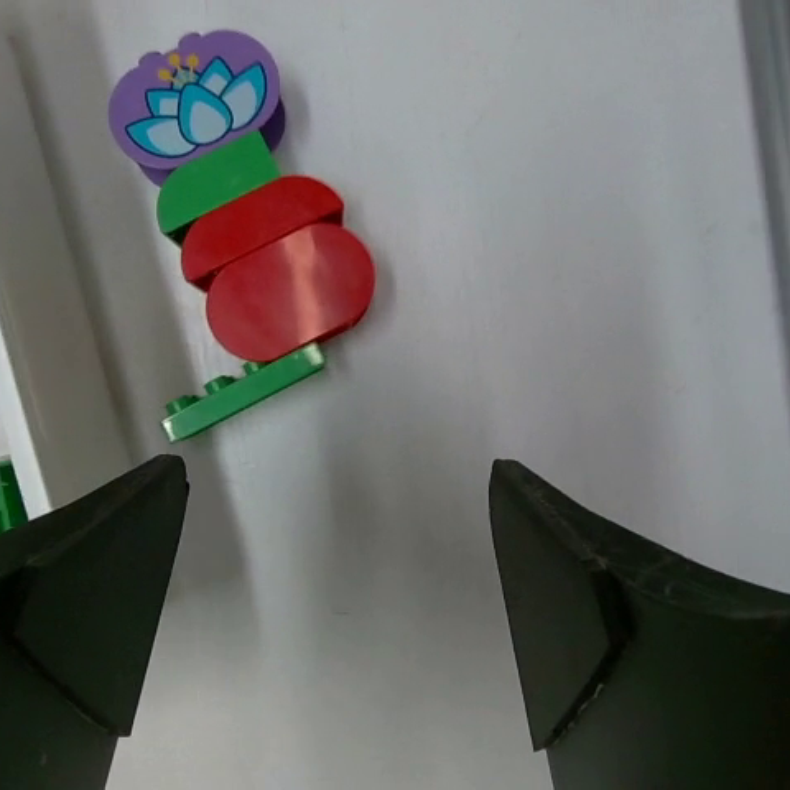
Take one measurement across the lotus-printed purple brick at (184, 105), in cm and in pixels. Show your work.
Actual size ~ 6.3 cm
Edge pixels: (112, 130), (279, 74)
Apparent size = sqrt((279 - 112)**2 + (130 - 74)**2) = 176 px
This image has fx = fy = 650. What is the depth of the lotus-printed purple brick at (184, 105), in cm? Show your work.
Distance = focal length * actual size / apparent size = 650 * 6.3 / 176 = 23.3 cm
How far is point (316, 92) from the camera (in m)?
0.263
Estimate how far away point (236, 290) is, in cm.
23.2
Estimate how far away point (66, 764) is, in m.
0.093
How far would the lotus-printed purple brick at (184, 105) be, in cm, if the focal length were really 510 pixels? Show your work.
Distance = focal length * actual size / apparent size = 510 * 6.3 / 176 = 18.3 cm
